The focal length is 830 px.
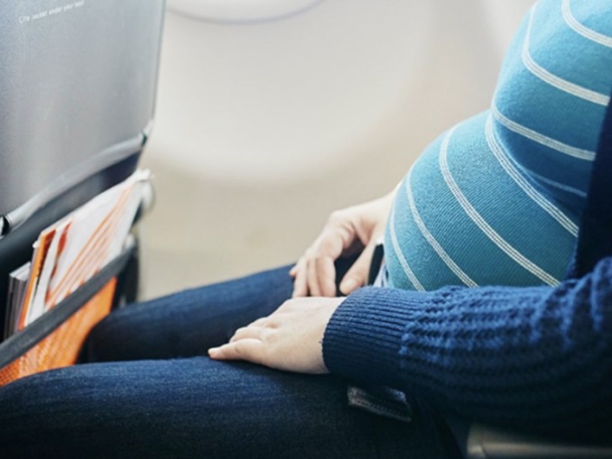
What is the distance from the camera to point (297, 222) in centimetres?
165

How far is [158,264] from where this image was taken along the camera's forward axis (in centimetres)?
176

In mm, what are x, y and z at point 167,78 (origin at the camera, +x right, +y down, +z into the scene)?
(-256, -280, 1549)

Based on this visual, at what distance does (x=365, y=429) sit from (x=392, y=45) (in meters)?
0.84

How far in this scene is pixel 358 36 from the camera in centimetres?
146

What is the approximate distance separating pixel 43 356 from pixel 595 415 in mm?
730

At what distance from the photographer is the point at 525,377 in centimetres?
64

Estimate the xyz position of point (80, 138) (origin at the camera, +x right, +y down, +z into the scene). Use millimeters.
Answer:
(-270, -109, 1009)

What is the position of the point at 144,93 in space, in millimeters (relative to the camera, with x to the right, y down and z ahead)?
(-233, -198, 1215)

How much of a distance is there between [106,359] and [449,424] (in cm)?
64

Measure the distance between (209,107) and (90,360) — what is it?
21.7 inches

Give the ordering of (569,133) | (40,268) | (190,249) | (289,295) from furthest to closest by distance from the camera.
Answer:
(190,249) → (289,295) → (40,268) → (569,133)

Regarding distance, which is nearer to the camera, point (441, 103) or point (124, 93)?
point (124, 93)

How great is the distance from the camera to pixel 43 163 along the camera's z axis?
0.91m

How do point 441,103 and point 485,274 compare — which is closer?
point 485,274

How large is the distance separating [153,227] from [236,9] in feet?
1.62

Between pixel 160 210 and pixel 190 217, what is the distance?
61 millimetres

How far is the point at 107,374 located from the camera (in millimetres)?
896

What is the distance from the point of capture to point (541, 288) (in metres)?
0.68

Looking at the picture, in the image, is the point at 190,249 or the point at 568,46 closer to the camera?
the point at 568,46

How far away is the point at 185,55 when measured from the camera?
1.52 metres

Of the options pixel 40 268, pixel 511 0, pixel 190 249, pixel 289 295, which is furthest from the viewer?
pixel 190 249

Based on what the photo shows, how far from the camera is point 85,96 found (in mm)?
980
